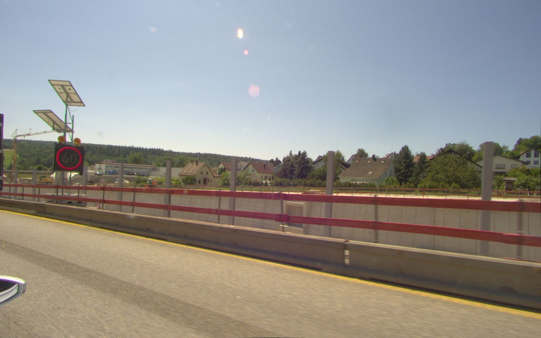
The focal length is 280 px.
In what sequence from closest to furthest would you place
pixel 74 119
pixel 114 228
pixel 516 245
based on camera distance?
pixel 114 228
pixel 74 119
pixel 516 245

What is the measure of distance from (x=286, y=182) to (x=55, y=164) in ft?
163

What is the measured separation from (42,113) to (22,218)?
7720 millimetres

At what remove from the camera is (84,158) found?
1552 cm

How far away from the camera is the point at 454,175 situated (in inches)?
1977

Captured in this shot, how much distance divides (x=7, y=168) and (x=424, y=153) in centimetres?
7224

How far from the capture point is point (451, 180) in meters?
50.8

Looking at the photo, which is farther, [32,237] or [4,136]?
[4,136]

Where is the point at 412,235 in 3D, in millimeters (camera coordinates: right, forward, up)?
(14413, 28095, -5949)

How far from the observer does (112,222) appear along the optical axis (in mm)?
8188

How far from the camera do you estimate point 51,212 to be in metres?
10.3

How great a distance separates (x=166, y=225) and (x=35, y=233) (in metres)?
3.77

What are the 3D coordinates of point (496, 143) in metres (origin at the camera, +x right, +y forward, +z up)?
(6.69, 8.21, 0.87)

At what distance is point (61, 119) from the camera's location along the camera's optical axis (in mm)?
15482

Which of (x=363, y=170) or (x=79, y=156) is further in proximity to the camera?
(x=363, y=170)

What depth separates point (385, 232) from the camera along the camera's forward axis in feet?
96.3

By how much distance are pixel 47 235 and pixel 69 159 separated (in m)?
9.34

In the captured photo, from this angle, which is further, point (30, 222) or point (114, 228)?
point (30, 222)

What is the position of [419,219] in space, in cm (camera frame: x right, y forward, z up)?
(1507, 2810, -446)

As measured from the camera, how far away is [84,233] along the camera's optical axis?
739cm

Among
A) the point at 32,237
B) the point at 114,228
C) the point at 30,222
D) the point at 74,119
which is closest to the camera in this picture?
the point at 32,237

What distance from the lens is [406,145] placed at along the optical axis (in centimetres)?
7193

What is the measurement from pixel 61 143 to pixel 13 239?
32.2ft
